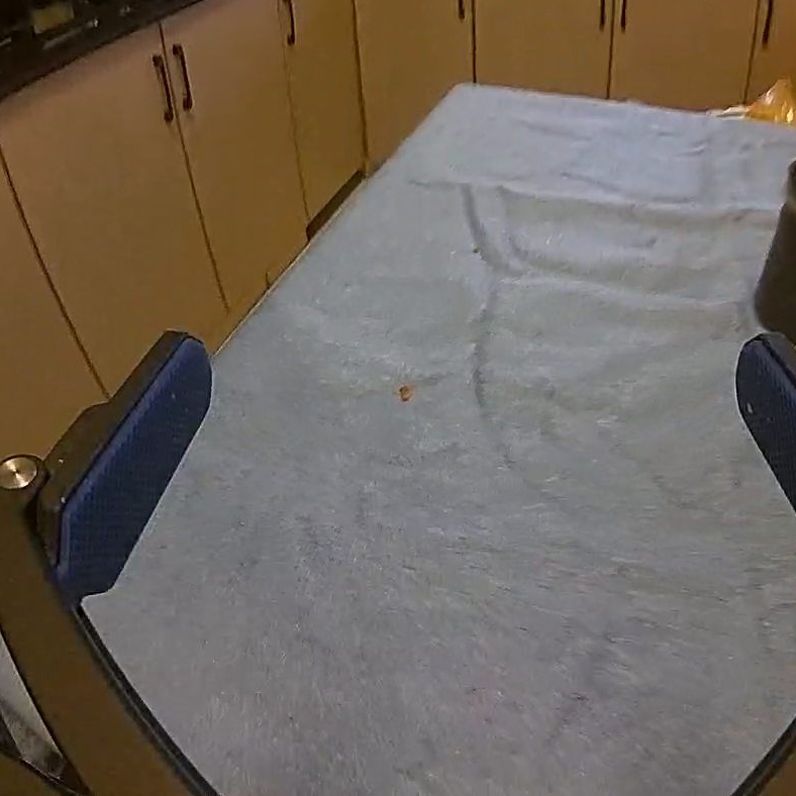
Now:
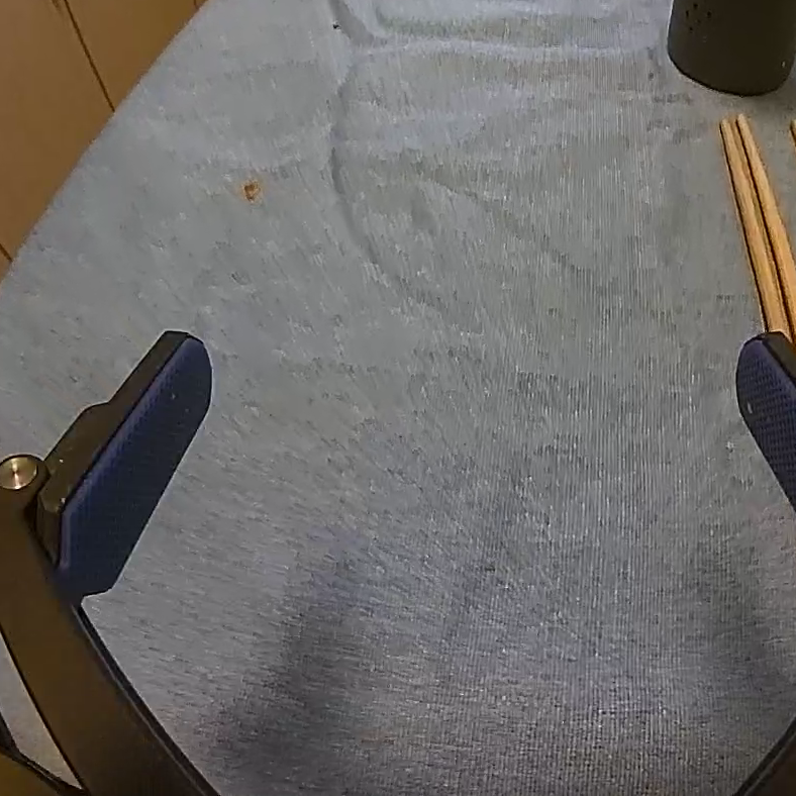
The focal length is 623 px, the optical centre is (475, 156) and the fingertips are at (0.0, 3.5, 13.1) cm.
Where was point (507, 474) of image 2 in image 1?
[603, 634]
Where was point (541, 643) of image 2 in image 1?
[615, 752]
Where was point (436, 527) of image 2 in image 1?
[546, 668]
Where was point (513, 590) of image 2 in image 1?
[598, 714]
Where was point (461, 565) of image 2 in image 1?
[561, 694]
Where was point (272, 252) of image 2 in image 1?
[425, 447]
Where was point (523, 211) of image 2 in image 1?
[630, 438]
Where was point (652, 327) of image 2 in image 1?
[720, 535]
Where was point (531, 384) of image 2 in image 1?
[626, 571]
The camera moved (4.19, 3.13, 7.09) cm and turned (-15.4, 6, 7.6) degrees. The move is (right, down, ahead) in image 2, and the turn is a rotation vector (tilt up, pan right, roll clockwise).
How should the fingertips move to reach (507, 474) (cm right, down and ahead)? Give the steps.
In image 1: (603, 634)
Lens distortion: too large to triangulate
Depth by eye ≈ 17.9 cm
Right of the camera ≈ 1.0 cm
Down from the camera ≈ 10.1 cm
Offset = (right, down, depth) - fingertips = (1.0, 10.1, 17.9) - (0.0, 3.5, 13.1) = (1.0, 6.6, 4.8) cm
Would the fingertips close on that exact spot? no
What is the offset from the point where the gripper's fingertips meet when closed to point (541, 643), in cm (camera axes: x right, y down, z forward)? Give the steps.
In image 1: (615, 752)
Lens distortion: too large to triangulate
Depth by eye ≈ 13.7 cm
Right of the camera ≈ 1.9 cm
Down from the camera ≈ 14.0 cm
Offset = (right, down, depth) - fingertips = (1.9, 14.0, 13.7) - (0.0, 3.5, 13.1) = (1.9, 10.5, 0.6) cm
Would the fingertips close on that exact spot? no
